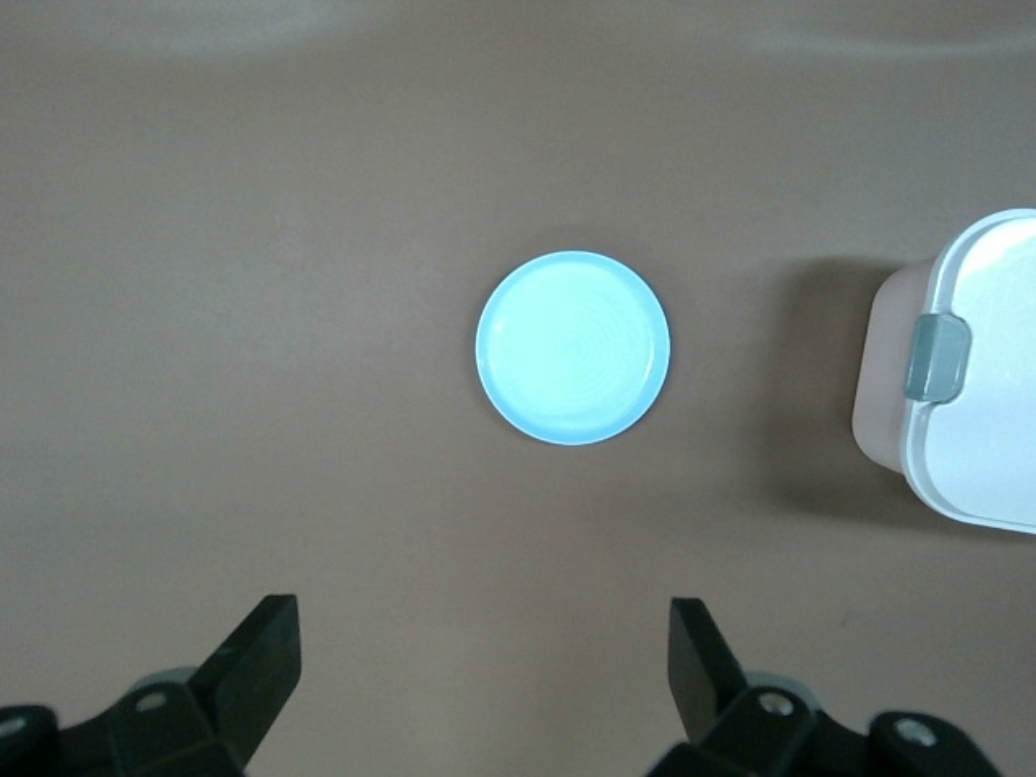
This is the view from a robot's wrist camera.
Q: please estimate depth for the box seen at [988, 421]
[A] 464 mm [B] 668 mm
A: A
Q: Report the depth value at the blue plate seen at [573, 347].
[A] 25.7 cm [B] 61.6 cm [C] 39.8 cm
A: B
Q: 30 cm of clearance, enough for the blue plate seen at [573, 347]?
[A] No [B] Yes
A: B
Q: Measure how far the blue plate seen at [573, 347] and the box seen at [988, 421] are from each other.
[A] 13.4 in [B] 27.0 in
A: A
